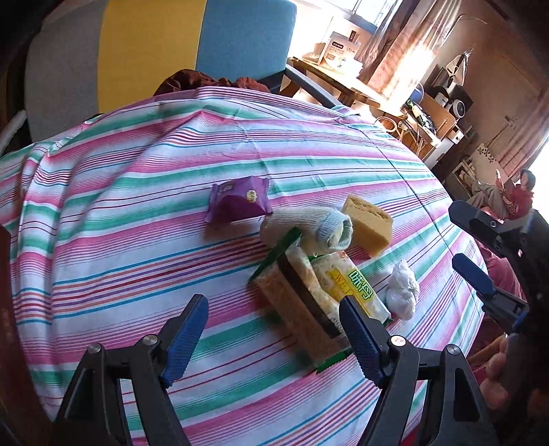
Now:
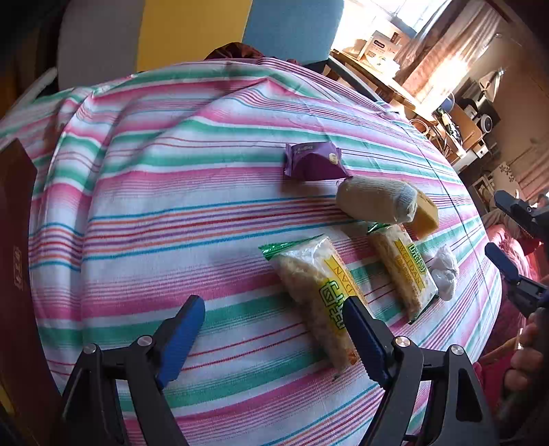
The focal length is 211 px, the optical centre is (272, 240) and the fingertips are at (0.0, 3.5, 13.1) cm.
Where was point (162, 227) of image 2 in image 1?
[104, 288]
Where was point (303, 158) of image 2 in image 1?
[221, 202]
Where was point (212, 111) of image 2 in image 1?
[143, 163]
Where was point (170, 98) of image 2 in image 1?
[111, 151]
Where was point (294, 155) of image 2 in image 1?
[216, 198]
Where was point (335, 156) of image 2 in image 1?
[254, 193]
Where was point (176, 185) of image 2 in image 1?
[113, 247]
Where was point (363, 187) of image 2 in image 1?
[282, 223]
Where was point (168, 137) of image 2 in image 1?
[104, 199]
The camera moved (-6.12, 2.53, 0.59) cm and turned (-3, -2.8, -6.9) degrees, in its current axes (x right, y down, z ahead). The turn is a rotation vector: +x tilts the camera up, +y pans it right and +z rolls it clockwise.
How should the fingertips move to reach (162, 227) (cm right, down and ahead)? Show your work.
In image 1: (104, 288)
Lens distortion: too large to triangulate
Depth ≈ 13.6 cm
Right of the camera ≈ -7.8 cm
Down from the camera ≈ -0.9 cm
From the fingertips = (right, down, depth) − fingertips = (-7.8, -0.9, 13.6) − (0.0, 3.5, 13.1) = (-7.8, -4.4, 0.5) cm
If I closed now, would that point be between the fingertips? no
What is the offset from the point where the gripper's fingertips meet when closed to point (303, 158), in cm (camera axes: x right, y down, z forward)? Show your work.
In image 1: (221, 202)
Lens distortion: small
Corrected for the turn = (221, 202) rotated by (3, 2.8, 6.9) degrees = (237, 186)
Disparity in x = 237 − 303 = -66 px
Pixels from centre = 237 − 272 = -35 px
Depth = (focal length × move right − pixels from centre × move ahead) ÷ disparity = (211 × (-6.12) − (-35) × 0.59) ÷ (-66) = (-1291.32 − (-20.65)) ÷ (-66) = -1270.67 ÷ (-66) = 19.3 cm
Right of the camera ≈ 3.0 cm
Down from the camera ≈ -7.9 cm
From the fingertips = (right, down, depth) − fingertips = (3.0, -7.9, 19.3) − (0.0, 3.5, 13.1) = (3.0, -11.4, 6.2) cm
If I closed now, would that point be between the fingertips? no
